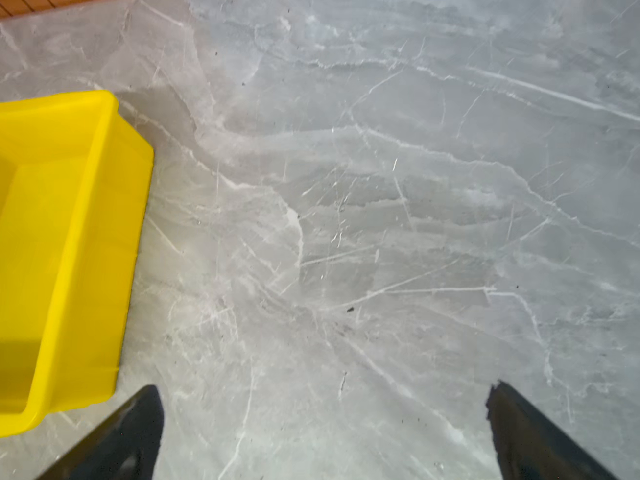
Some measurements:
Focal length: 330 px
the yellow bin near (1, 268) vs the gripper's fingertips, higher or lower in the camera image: higher
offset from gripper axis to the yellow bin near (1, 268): 312 mm to the left, then 102 mm down
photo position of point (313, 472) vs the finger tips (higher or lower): lower
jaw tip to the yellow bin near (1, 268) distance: 387 mm
